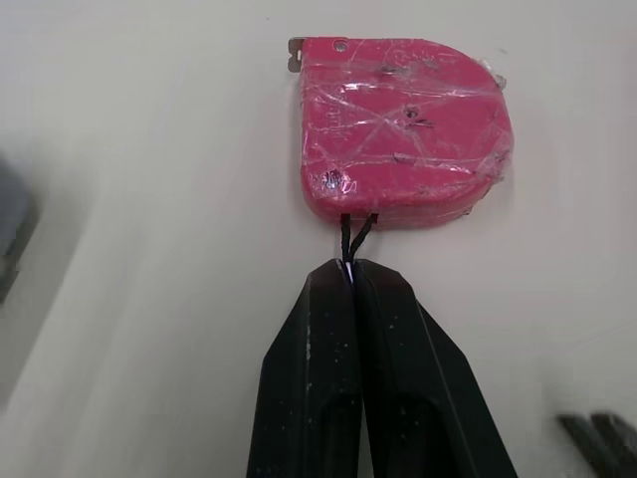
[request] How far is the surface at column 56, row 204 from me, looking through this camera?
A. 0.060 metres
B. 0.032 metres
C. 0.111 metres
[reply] C.
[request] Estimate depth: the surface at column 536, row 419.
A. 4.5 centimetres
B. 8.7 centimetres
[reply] B.
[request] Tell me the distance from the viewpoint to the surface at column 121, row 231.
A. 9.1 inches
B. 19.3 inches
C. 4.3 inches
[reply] C.
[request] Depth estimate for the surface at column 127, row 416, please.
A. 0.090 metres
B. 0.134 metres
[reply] A.
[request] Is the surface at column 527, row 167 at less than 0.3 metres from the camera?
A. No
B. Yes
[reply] B.
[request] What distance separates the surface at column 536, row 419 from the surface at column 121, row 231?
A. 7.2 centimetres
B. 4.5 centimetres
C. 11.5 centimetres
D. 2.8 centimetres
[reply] C.
